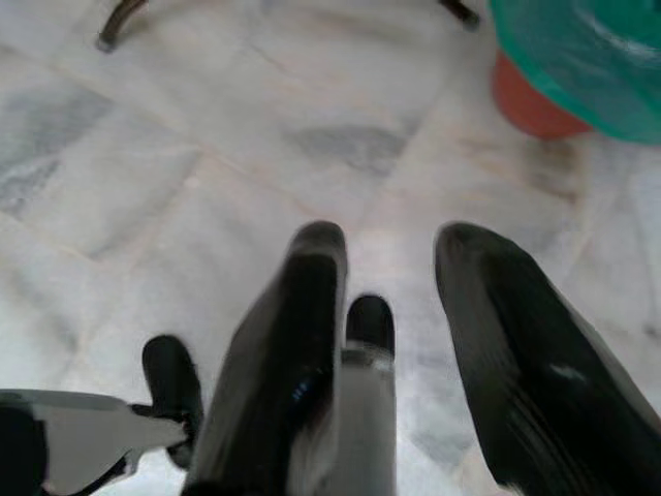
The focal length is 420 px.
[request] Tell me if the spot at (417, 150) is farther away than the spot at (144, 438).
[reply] yes
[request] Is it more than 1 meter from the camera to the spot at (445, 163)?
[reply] no
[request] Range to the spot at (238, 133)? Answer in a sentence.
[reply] The camera is separated from the spot at (238, 133) by 0.69 meters.
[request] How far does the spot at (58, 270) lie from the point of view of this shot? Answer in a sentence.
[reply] The depth of the spot at (58, 270) is 0.67 meters.
